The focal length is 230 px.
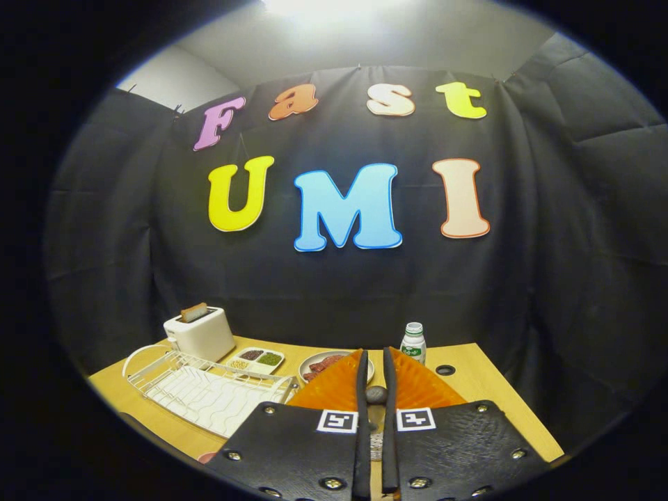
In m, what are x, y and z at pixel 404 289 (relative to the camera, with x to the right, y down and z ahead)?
(0.213, 0.138, 0.663)

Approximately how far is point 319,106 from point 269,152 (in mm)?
285

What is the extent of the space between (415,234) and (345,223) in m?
0.217

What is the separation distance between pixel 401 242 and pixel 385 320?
11.34 inches

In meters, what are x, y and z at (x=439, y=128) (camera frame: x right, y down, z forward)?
(0.340, -0.501, 0.627)

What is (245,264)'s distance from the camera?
786 millimetres

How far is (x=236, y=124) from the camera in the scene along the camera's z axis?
0.817 metres

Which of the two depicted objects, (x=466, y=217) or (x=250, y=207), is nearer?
(x=466, y=217)

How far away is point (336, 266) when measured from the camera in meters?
0.714

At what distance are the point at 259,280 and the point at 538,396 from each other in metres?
1.136

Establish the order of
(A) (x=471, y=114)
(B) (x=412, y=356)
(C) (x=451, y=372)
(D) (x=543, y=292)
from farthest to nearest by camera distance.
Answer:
(A) (x=471, y=114) → (D) (x=543, y=292) → (C) (x=451, y=372) → (B) (x=412, y=356)

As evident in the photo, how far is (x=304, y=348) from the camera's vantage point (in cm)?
70.1

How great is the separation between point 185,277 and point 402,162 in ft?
3.283

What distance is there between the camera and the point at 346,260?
70.5 cm

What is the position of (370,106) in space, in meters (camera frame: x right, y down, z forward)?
(0.102, -0.618, 0.684)

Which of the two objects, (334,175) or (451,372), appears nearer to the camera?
(451,372)

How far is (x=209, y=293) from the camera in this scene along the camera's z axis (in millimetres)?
822

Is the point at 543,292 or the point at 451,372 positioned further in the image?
the point at 543,292

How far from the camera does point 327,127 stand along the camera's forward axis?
0.720 m

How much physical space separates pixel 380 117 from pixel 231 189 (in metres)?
0.630

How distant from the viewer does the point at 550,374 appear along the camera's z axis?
0.364 metres

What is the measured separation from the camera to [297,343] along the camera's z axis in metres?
0.752

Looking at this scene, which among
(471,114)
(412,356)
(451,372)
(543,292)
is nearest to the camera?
(412,356)
